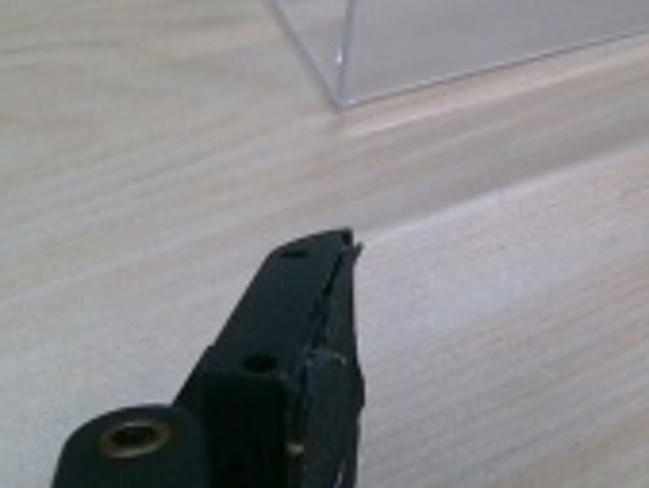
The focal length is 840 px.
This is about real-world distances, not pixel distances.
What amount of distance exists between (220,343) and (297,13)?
0.477 feet

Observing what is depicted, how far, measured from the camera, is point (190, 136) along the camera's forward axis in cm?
18.5

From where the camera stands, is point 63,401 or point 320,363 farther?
point 63,401

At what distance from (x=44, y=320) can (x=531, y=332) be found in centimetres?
9.1

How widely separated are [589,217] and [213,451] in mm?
128

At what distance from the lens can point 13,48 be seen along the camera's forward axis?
0.646ft

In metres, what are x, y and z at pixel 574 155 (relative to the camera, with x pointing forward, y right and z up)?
(0.190, 0.059, 0.021)

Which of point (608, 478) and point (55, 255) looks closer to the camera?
point (608, 478)

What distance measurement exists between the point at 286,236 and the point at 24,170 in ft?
0.175

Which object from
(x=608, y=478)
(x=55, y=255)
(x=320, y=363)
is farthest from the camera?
(x=55, y=255)

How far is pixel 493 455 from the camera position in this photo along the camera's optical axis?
0.147 meters

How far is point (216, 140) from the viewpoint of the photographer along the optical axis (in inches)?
7.29

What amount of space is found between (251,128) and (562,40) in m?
0.079

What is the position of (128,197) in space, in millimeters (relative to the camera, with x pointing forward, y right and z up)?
(175, -38, 9)

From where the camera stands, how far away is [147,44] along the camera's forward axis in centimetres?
20.1

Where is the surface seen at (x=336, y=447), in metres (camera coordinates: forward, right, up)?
(0.087, 0.002, -0.021)

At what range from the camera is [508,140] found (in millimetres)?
191

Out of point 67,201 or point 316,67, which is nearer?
point 67,201

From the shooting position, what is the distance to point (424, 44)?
0.180 metres

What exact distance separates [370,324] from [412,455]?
0.027 m

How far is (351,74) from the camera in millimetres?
181

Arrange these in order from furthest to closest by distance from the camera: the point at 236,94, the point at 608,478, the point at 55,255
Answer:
the point at 236,94 → the point at 55,255 → the point at 608,478

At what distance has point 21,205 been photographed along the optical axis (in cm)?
17.3
